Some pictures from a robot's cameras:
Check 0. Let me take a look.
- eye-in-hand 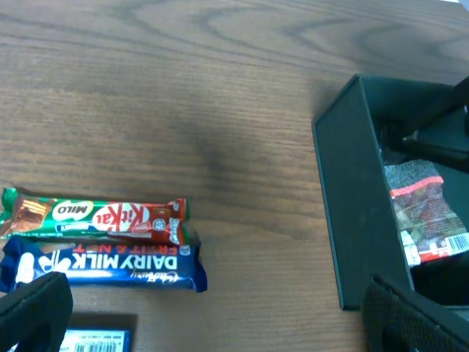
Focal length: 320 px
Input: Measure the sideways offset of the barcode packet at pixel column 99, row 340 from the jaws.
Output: left 7.3 centimeters
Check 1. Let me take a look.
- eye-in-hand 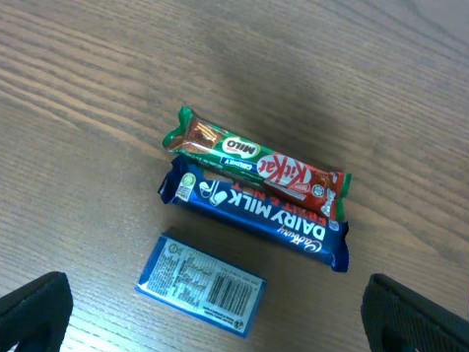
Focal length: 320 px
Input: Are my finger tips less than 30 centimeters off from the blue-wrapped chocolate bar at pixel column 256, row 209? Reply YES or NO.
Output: YES
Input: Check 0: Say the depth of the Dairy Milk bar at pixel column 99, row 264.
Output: roughly 22.4 centimeters
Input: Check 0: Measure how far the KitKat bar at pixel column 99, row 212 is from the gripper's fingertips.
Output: roughly 16.3 centimeters
